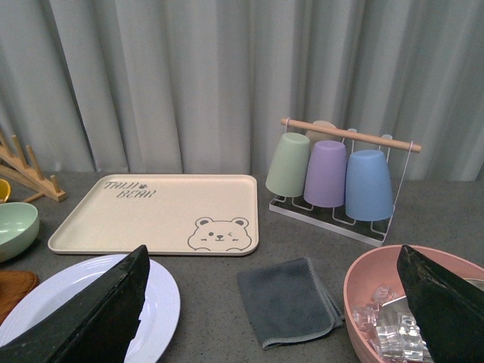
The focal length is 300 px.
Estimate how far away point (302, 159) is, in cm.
55.0
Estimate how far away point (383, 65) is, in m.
0.650
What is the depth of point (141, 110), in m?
0.694
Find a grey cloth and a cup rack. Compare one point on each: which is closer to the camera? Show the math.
Grey cloth: pixel (291, 302), depth ≈ 42.7 cm
Cup rack: pixel (348, 134), depth ≈ 54.9 cm
Comparison: 42.7 < 54.9
Closer: grey cloth
